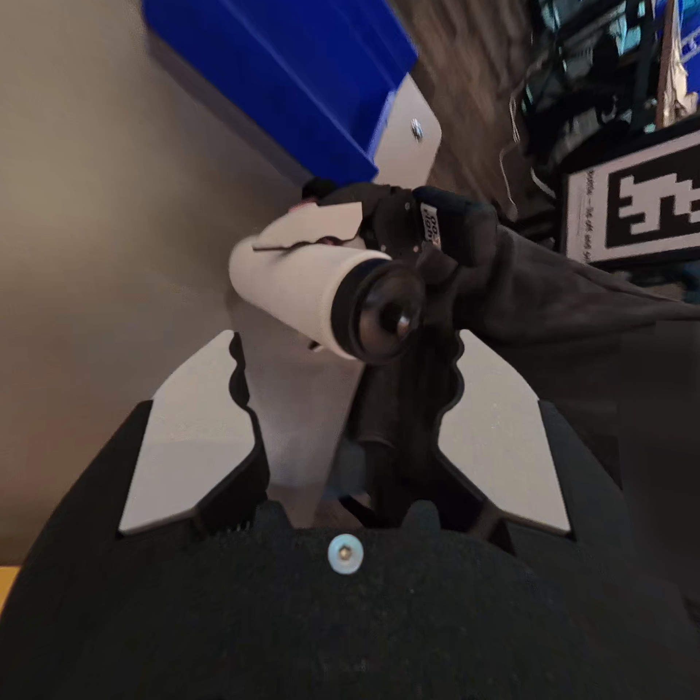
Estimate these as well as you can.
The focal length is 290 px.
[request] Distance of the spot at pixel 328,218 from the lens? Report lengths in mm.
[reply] ~224 millimeters
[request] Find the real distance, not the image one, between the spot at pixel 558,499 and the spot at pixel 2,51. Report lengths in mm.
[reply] ~477 millimeters
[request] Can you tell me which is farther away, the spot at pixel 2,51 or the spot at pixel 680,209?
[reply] the spot at pixel 680,209
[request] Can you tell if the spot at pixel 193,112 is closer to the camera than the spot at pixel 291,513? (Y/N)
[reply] Y
